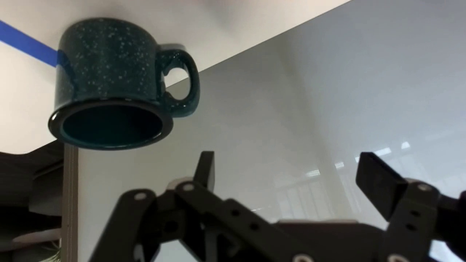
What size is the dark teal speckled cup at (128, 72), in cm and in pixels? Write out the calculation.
True size ≈ 12.3 cm
Edges: (118, 150), (135, 24)
Apparent size = √((135 − 118)² + (150 − 24)²) = 127 px
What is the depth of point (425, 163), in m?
0.771
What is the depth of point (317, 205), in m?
0.857
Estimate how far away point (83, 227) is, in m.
1.253
